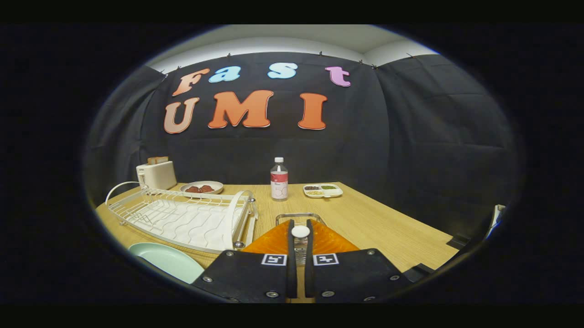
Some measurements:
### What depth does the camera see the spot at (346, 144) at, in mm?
807

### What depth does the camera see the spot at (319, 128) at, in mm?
773

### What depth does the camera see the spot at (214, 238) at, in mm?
258

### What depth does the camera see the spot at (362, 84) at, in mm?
761

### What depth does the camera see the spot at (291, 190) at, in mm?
675

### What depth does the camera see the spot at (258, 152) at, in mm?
748

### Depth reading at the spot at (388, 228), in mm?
315

